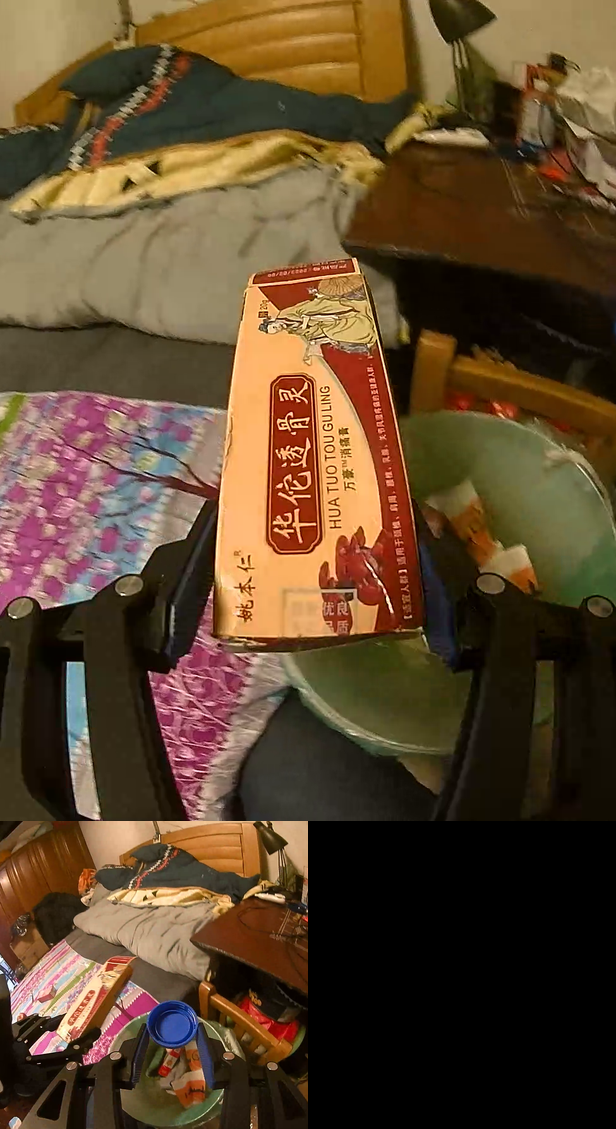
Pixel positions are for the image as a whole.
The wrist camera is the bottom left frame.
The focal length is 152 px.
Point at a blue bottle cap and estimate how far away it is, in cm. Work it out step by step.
Pixel: (172, 1024)
Opposite edges: (153, 1040), (192, 1008)
Size in pixels = sqrt((192 - 153)^2 + (1040 - 1008)^2) = 50 px
Real size: about 4.1 cm
Depth = focal length * real size / size in pixels = 152 * 4.1 / 50 = 12.5 cm
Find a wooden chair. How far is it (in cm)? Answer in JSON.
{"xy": [241, 1023], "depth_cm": 29.7}
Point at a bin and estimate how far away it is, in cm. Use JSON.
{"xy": [135, 1104], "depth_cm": 24.0}
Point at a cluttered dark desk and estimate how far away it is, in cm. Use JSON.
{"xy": [271, 944], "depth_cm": 31.8}
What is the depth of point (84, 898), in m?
1.278
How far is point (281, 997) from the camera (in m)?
0.390
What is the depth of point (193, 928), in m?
0.421
